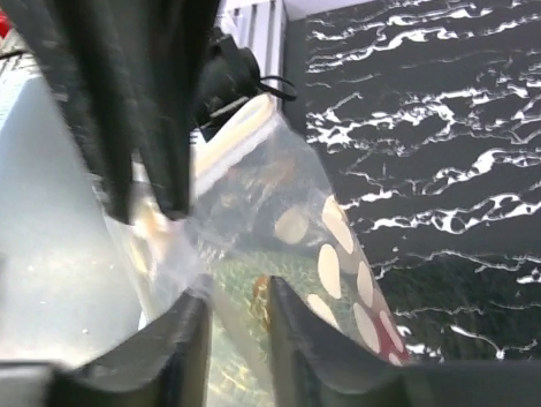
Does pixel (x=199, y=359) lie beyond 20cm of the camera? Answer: no
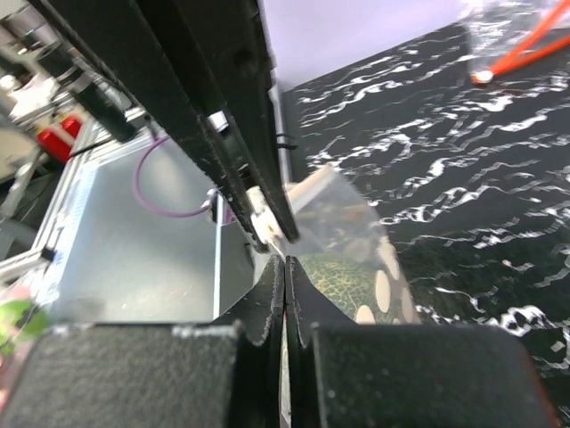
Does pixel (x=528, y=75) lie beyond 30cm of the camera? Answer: yes
